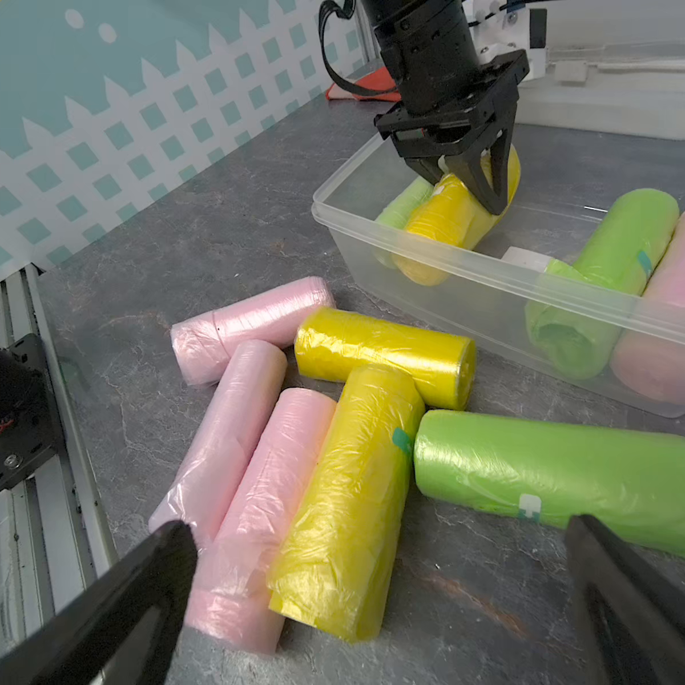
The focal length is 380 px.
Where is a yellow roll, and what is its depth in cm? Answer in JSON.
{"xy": [329, 579], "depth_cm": 18.1}
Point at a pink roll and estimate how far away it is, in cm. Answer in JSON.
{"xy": [264, 317], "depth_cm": 32.5}
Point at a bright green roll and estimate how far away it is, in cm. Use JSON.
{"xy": [546, 472], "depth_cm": 19.7}
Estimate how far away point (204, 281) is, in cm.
45.2
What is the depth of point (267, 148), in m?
0.641
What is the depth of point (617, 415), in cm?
24.6
